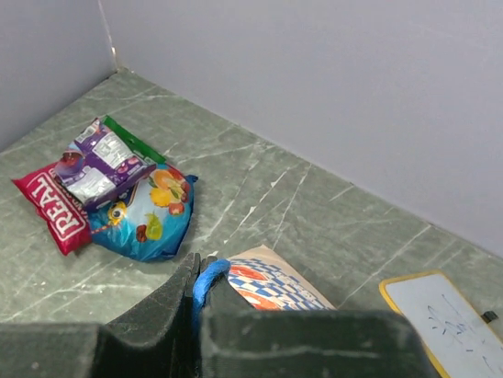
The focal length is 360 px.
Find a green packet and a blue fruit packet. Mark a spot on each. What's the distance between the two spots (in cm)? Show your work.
Green packet: pixel (142, 146), depth ≈ 68.6 cm
Blue fruit packet: pixel (142, 225), depth ≈ 58.6 cm
Gap in the image plane ≈ 14.9 cm
Depth gap = 68.6 - 58.6 = 10.0 cm
Distance = √(gap in the image plane² + depth gap²) = √(14.9² + 10.0²) = 17.9 cm
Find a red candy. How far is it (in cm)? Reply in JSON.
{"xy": [63, 213], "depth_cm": 60.6}
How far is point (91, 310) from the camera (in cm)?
56.2
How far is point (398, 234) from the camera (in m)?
0.633
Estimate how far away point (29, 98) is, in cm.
77.8
